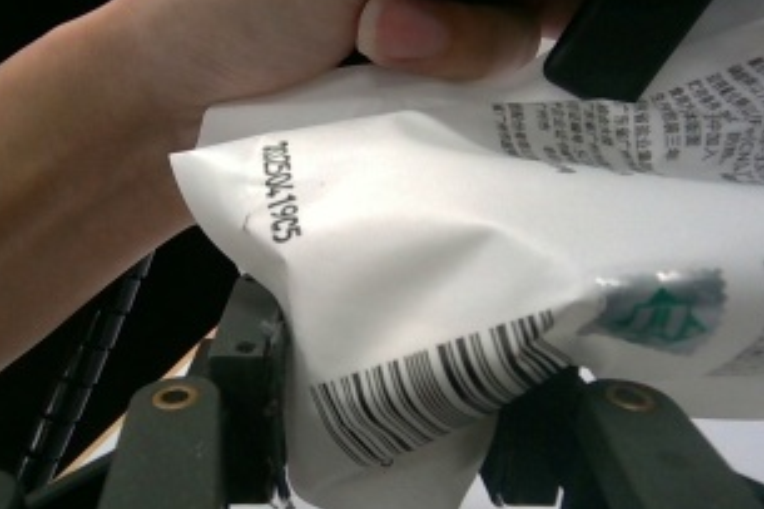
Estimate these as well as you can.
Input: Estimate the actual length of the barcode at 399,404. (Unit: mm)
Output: Best guess, 34 millimeters.
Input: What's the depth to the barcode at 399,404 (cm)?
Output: I'd say 7.5 centimeters.
